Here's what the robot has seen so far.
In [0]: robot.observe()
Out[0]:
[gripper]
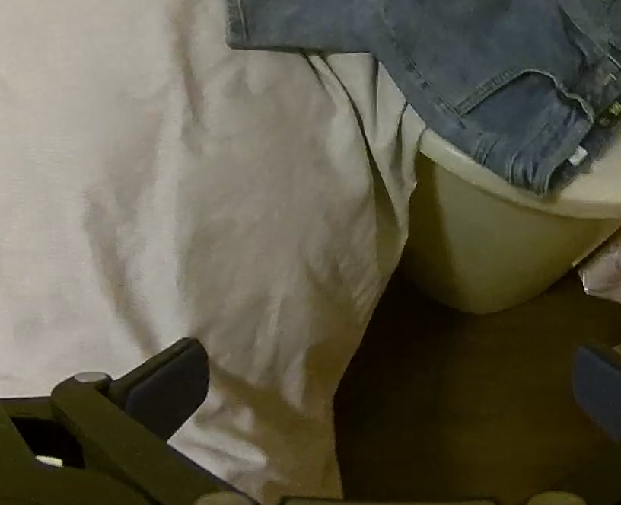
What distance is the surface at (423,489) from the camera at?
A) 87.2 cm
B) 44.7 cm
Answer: A)
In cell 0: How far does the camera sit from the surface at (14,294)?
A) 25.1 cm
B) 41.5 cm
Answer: B)
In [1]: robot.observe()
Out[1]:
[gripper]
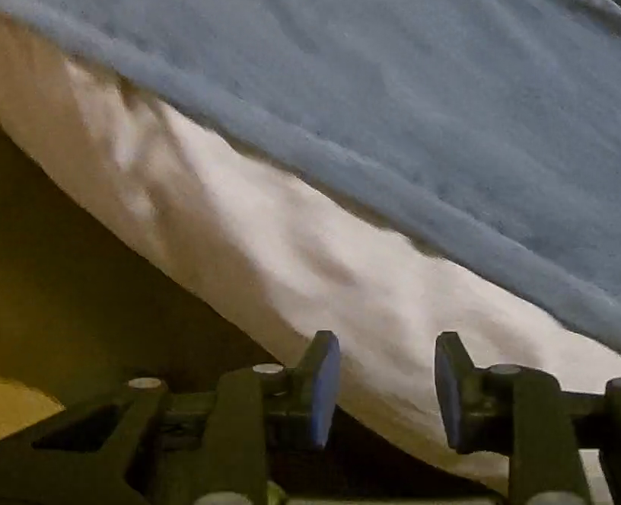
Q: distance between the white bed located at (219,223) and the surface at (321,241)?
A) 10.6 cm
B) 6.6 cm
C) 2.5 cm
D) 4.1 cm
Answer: B)
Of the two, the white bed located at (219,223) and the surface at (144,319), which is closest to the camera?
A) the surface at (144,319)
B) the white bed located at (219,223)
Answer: B)
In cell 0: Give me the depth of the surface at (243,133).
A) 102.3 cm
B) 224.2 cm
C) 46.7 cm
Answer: C)
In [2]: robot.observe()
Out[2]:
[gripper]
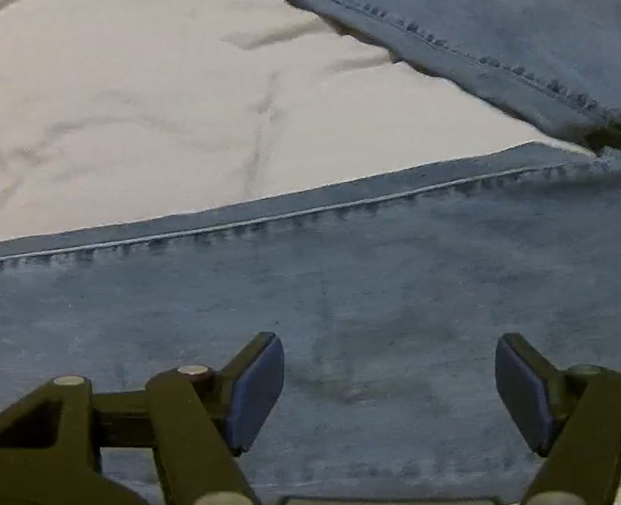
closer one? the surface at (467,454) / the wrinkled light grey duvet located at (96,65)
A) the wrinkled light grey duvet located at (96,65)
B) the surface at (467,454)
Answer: B)
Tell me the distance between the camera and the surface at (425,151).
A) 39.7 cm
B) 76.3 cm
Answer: A)
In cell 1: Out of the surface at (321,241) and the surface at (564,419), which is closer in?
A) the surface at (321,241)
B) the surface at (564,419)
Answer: B)
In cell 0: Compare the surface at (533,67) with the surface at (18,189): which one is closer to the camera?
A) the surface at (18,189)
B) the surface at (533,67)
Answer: A)
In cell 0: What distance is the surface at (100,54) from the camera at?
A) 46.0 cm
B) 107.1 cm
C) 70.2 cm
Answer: A)
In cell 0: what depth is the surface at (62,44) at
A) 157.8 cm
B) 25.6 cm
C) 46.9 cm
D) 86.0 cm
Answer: C)
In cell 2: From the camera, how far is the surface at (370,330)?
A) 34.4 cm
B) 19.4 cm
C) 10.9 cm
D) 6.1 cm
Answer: A)
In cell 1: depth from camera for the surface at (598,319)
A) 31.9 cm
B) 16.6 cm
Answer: A)
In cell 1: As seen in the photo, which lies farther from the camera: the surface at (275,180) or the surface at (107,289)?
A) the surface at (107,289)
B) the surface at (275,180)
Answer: A)
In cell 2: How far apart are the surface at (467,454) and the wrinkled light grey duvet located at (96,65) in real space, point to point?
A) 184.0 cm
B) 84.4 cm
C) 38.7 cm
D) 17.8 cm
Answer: C)
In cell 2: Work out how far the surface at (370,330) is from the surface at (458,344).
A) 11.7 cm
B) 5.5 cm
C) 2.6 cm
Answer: B)
